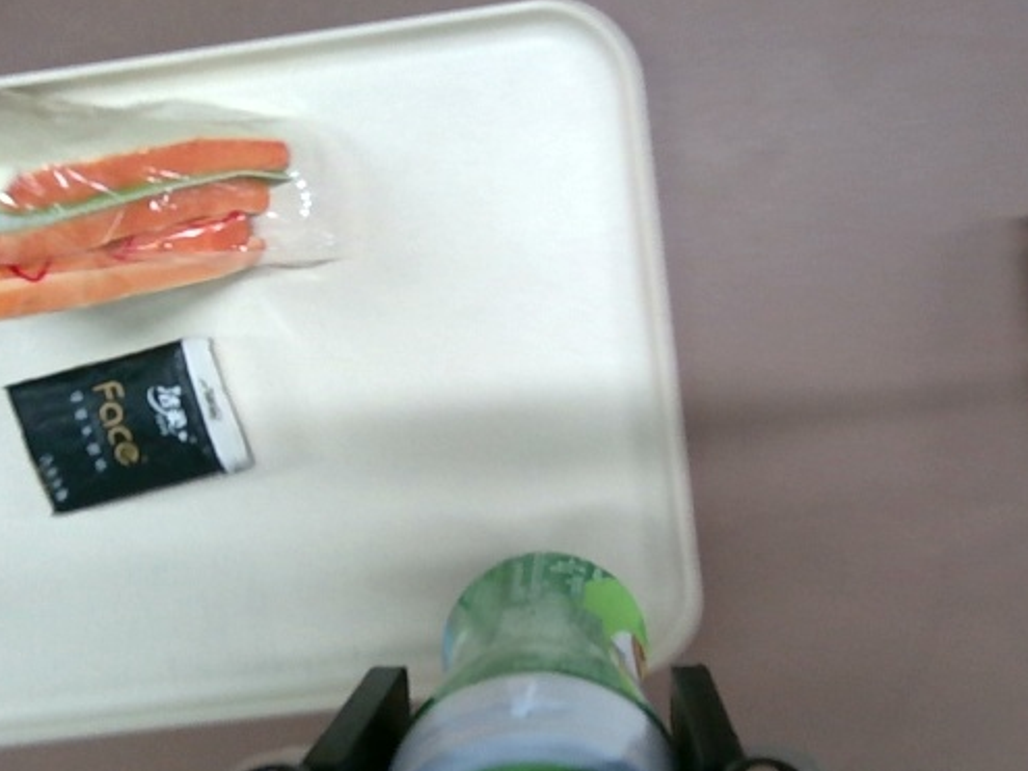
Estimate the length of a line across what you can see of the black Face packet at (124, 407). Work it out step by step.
Physical span ≈ 5.0 cm
Opposite edges: (112, 360), (145, 489)
Span in pixels = √((145 − 112)² + (489 − 360)²) = 133 px
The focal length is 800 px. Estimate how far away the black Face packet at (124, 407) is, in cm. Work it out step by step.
Depth = focal length × physical span / span in pixels = 800 × 5.0 / 133 = 30.1 cm
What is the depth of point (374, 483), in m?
0.332
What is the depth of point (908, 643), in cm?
34.3
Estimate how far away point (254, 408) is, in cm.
32.7
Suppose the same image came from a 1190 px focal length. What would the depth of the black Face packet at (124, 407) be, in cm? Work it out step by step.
Depth = focal length × physical span / span in pixels = 1190 × 5.0 / 133 = 44.7 cm
